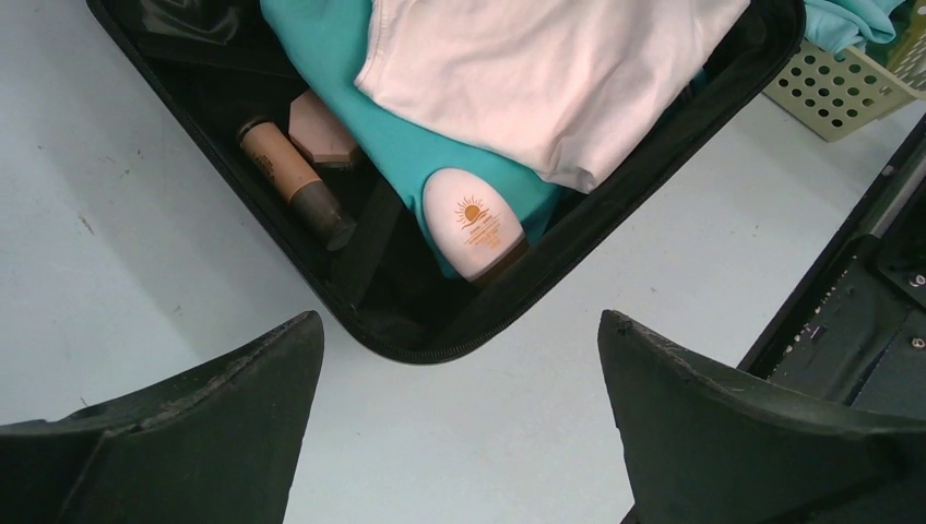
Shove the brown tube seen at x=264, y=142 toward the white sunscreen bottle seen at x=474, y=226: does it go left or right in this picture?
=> right
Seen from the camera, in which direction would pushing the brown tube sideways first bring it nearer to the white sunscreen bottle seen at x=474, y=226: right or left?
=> right
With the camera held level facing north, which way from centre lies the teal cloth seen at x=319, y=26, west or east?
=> west
